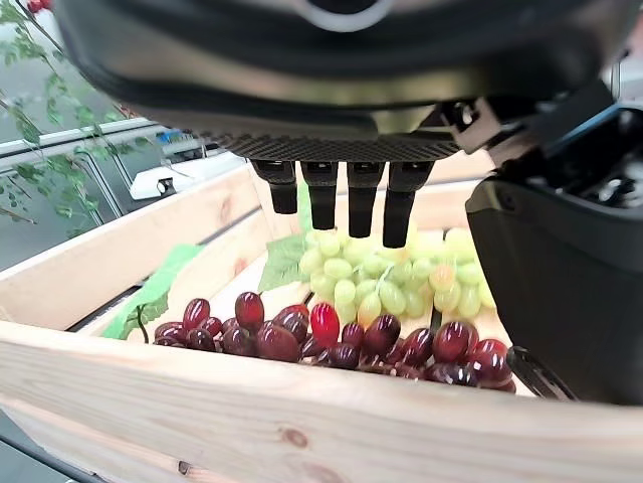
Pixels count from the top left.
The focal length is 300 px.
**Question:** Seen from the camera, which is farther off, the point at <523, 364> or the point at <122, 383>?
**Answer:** point at <122, 383>

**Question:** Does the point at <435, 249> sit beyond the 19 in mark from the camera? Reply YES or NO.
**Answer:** NO.

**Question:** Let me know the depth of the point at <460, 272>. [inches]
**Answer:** 9.8

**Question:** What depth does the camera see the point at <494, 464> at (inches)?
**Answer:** 2.5

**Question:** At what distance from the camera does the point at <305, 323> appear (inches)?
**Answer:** 7.7

